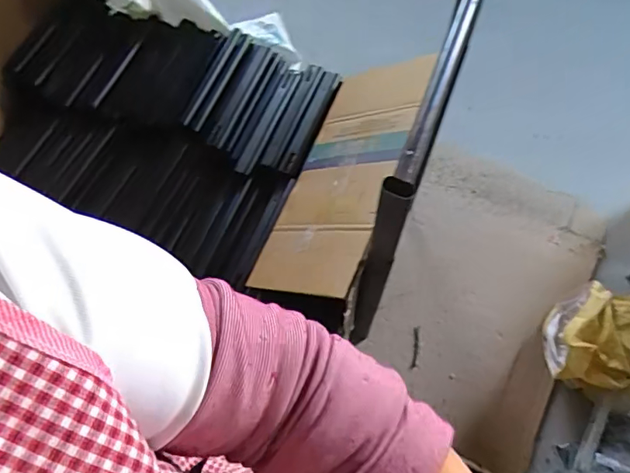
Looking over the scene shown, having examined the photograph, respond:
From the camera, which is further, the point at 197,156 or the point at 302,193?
the point at 197,156

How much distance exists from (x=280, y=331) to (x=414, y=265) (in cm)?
118.8

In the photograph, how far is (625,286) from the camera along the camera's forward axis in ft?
4.68

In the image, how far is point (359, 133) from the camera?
110.0 cm

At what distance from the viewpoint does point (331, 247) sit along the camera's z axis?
0.94m

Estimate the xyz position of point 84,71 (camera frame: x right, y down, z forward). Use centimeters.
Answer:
(-58.4, -42.2, 131.0)

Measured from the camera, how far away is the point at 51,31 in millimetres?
1254

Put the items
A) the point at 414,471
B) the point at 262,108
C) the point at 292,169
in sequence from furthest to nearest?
the point at 262,108
the point at 292,169
the point at 414,471

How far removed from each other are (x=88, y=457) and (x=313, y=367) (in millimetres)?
134

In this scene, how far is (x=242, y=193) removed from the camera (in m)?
1.23

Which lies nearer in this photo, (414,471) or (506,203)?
(414,471)

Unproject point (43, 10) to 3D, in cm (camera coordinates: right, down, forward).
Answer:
(-64.0, -53.5, 122.6)

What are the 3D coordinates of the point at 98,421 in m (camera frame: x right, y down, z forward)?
(-0.071, 0.061, 0.167)

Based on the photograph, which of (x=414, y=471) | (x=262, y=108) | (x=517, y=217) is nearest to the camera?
(x=414, y=471)

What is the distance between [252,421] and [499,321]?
48.09 inches

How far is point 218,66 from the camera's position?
1.39m

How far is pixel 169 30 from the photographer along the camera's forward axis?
4.459ft

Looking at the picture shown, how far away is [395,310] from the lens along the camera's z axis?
1.40 meters

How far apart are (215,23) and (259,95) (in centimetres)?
20.7

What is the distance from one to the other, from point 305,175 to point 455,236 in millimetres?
563

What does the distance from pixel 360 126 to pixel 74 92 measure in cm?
75.2

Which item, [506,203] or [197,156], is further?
[506,203]

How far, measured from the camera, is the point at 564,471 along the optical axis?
1.15 metres
